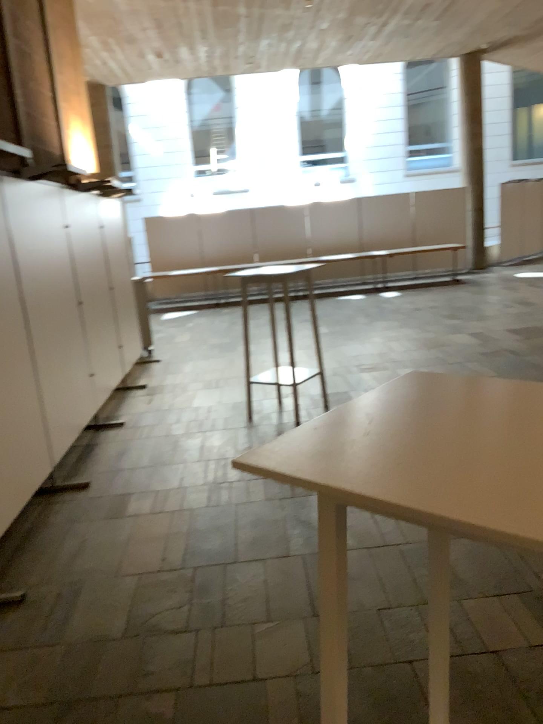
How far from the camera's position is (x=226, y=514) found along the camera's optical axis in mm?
3283

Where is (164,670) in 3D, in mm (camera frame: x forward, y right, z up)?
(2168, -379, -1128)

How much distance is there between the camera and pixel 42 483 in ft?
12.6

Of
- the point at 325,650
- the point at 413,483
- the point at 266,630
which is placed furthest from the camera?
the point at 266,630

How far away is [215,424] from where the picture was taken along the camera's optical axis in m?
4.75

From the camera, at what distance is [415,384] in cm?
126

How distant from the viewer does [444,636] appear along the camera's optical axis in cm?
170

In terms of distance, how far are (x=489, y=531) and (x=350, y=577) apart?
2037 millimetres

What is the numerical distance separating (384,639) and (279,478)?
1.61 meters

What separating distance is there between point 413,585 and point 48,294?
121 inches

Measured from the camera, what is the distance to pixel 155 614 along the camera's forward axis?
8.18ft

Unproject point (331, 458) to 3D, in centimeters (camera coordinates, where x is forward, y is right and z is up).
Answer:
(93, 9, -16)

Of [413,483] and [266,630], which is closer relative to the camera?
[413,483]

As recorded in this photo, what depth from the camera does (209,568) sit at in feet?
9.14

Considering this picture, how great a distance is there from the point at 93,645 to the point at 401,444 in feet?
6.31

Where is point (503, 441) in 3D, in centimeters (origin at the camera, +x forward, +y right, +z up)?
(92, 35, -13)

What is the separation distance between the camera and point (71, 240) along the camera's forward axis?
4953 mm

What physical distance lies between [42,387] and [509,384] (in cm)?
335

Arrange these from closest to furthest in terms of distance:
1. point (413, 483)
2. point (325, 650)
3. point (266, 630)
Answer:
point (413, 483) < point (325, 650) < point (266, 630)

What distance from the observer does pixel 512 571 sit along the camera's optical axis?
8.38 ft

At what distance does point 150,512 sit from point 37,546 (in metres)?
0.60

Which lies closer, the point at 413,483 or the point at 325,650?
the point at 413,483
